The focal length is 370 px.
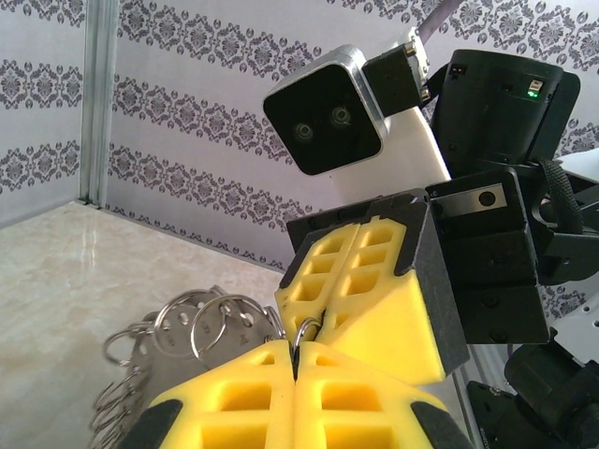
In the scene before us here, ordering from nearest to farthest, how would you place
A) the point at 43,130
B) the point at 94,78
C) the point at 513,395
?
the point at 513,395 < the point at 43,130 < the point at 94,78

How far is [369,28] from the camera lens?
580mm

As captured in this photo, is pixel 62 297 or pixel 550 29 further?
pixel 550 29

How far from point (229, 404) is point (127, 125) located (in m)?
0.761

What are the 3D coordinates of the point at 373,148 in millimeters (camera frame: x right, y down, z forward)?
(33, -33, 151)

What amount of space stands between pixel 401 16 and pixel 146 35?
442mm

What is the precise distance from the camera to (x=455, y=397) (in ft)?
1.567

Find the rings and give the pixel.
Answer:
[179, 323]

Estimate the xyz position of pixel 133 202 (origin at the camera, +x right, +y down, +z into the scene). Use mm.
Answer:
(-338, -53, 776)

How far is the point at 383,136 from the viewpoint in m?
0.149

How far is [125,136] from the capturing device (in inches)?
28.77

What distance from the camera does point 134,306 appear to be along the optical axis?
0.481 meters

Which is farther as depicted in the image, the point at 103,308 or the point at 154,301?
the point at 154,301

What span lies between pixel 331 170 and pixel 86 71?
697 mm

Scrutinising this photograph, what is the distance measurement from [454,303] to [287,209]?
591 mm

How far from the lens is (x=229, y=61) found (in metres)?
0.642

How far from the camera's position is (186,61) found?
65.8 centimetres

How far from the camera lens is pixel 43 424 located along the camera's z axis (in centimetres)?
31.6
